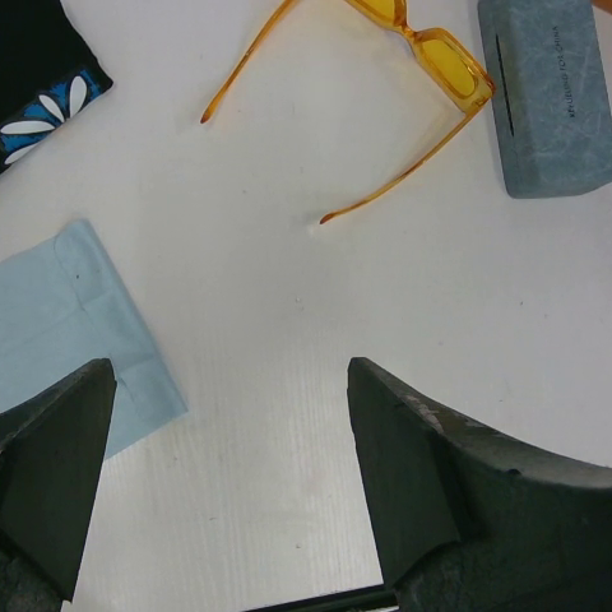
Is the target, the grey-blue case near column 541, row 47, left or right of where the fingers are? Answer: The answer is right.
Is the light blue cloth near column 54, row 309 less than 6 inches away from the gripper tips or not? Answer: No.
What is the depth gap between the gripper fingertips and the grey-blue case near column 541, row 47, along the approach direction only? Answer: 11 inches ahead.
